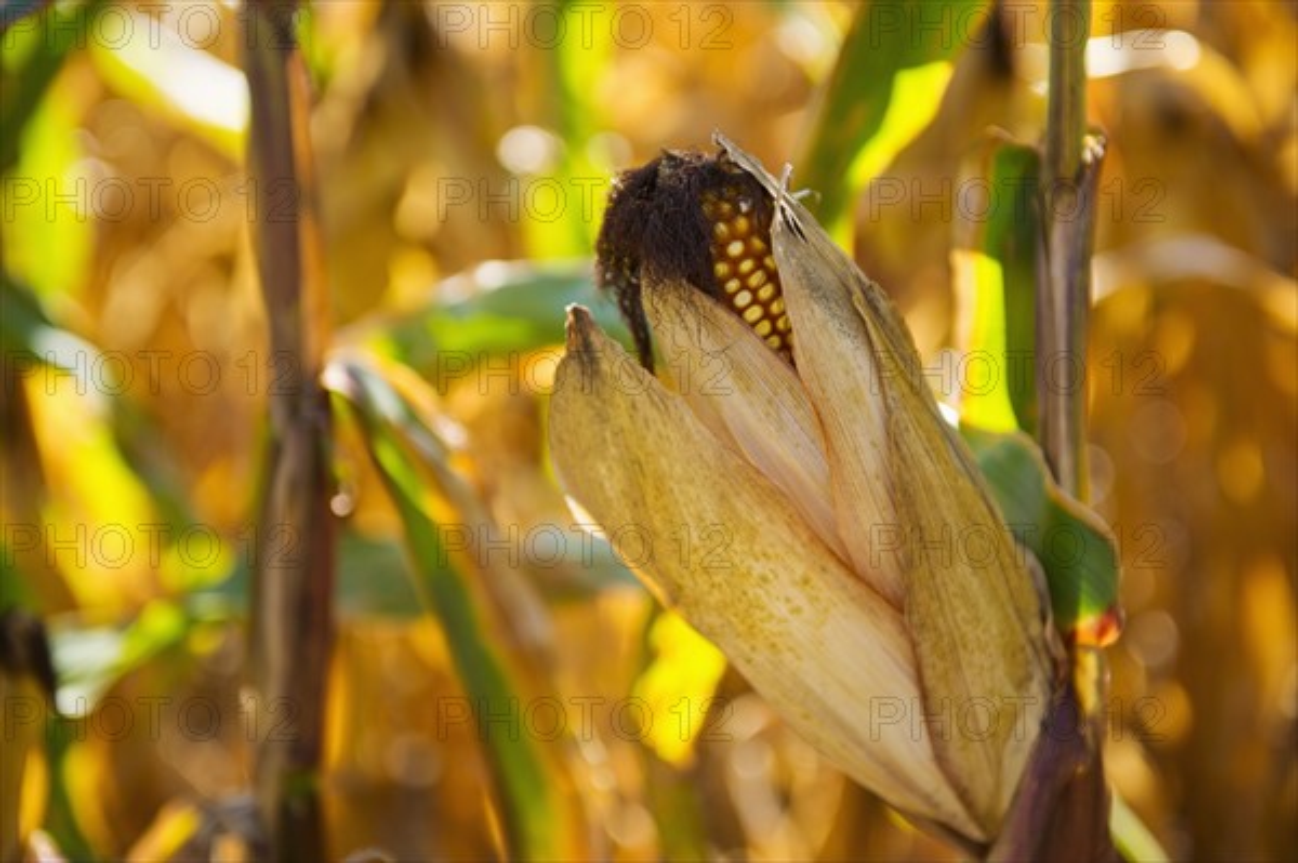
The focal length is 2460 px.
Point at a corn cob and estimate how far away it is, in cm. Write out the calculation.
Location: (693, 243)
Edges: (613, 187), (792, 334)
Size in pixels = sqrt((792 - 613)**2 + (334 - 187)**2) = 232 px
Actual size ~ 6.1 cm
Depth = focal length * actual size / size in pixels = 2460 * 6.1 / 232 = 64.7 cm
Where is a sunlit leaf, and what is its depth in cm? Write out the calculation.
Location: (1002, 297)
Edges: (996, 429), (1011, 143)
Size in pixels = sqrt((1011 - 996)**2 + (429 - 143)**2) = 286 px
Actual size ~ 8.4 cm
Depth = focal length * actual size / size in pixels = 2460 * 8.4 / 286 = 72.3 cm
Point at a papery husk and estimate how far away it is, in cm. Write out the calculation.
Location: (918, 513)
Edges: (717, 137), (1002, 818)
Size in pixels = sqrt((1002 - 717)**2 + (818 - 137)**2) = 738 px
Actual size ~ 20.0 cm
Depth = focal length * actual size / size in pixels = 2460 * 20.0 / 738 = 66.7 cm
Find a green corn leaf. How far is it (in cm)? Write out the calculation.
Location: (1054, 535)
Edges: (968, 425), (1115, 636)
Size in pixels = sqrt((1115 - 968)**2 + (636 - 425)**2) = 257 px
Actual size ~ 7.3 cm
Depth = focal length * actual size / size in pixels = 2460 * 7.3 / 257 = 69.9 cm
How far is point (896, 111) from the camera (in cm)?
76.5
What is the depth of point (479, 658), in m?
0.79
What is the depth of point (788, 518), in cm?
66.4
